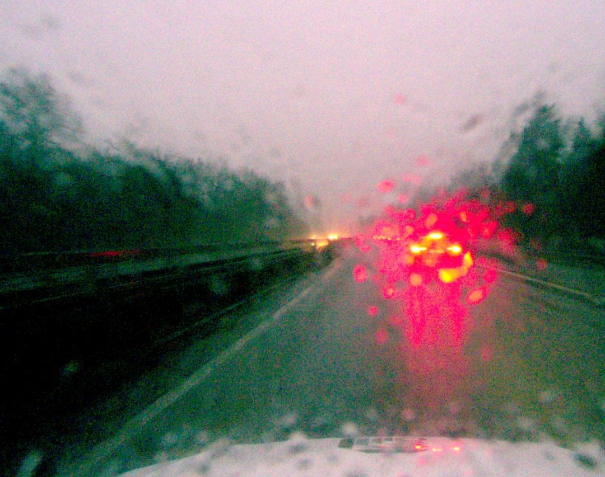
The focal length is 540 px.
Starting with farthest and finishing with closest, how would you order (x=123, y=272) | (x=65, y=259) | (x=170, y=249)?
(x=170, y=249), (x=123, y=272), (x=65, y=259)

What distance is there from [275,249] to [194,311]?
12.4 metres

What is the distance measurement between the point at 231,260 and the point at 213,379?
9941mm

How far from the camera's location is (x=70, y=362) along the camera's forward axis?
20.5ft

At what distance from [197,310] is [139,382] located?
3.48 m

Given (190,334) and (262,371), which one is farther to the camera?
(190,334)

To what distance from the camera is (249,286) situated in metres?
15.1

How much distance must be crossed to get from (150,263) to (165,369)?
4.30m

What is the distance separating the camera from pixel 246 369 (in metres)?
6.53

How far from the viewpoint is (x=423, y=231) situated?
58.4 ft

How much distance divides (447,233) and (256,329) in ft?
33.2

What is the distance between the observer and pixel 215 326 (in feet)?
32.8

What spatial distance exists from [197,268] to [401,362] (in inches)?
310

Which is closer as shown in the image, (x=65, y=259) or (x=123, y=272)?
(x=65, y=259)

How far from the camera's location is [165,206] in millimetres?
11735

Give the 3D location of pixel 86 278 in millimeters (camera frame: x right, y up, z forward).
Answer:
(-3087, -557, 8380)

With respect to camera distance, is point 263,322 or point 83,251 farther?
point 263,322

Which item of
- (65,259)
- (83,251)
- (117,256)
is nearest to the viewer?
(65,259)

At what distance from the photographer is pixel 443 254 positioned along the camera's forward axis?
57.9ft

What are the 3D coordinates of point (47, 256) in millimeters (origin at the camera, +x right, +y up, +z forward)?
(-3066, -210, 7119)

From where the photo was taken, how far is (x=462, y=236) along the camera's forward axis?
1746 centimetres

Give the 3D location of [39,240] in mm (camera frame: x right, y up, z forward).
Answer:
(-21847, -104, 49085)

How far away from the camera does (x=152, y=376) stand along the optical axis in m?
6.59
